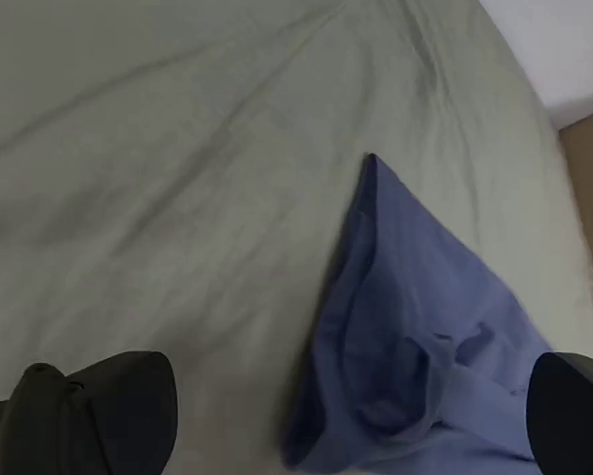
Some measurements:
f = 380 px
(1) Please tell me the depth of pixel column 205, row 398 as seen from the camera.
[A] 12.7 centimetres
[B] 6.4 centimetres
Solution: A
(2) Pixel column 256, row 222: less than 9.3 centimetres from camera?
[A] Yes
[B] No
Solution: B
(3) How far is pixel column 205, row 398 to pixel column 38, row 272?
[A] 4.0 centimetres
[B] 6.8 centimetres
Solution: B
(4) In the actual world, pixel column 346, row 253 is how far from pixel column 256, row 222?
[A] 5.2 centimetres
[B] 9.2 centimetres
[C] 16.5 centimetres
[D] 29.4 centimetres
Solution: A
(5) Guess how far pixel column 38, row 272 is from the lens.
[A] 19.2 centimetres
[B] 10.2 centimetres
Solution: B
